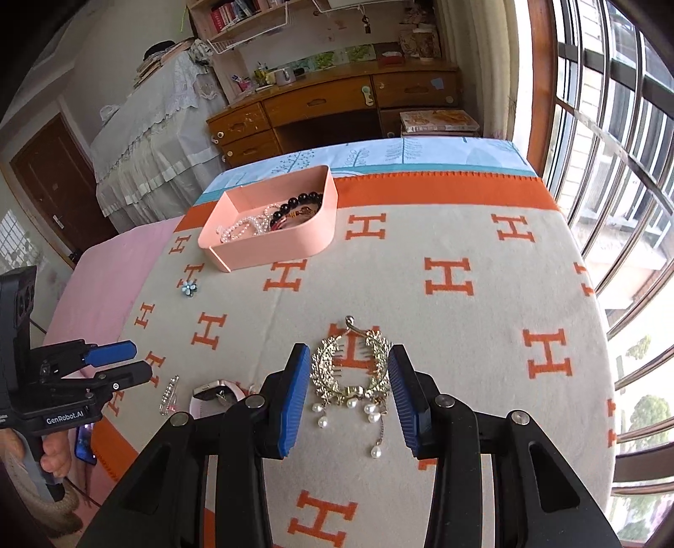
The camera is separated from the surface at 261,120 by 97.5 centimeters.
From the lens, the surface at 547,325 is about 18.2 centimeters away.
Out of the surface at 320,111 and the surface at 490,219, closest to the camera is the surface at 490,219.
The estimated depth of the surface at 554,288 from the camera is 19.7 centimeters.
The picture puts the surface at 288,389 at a depth of 8.6 centimeters.
The distance from the camera to the surface at 481,157 is 34.4 centimeters.
Going straight from the surface at 320,111 to the surface at 261,120 covers 29.4 centimeters.
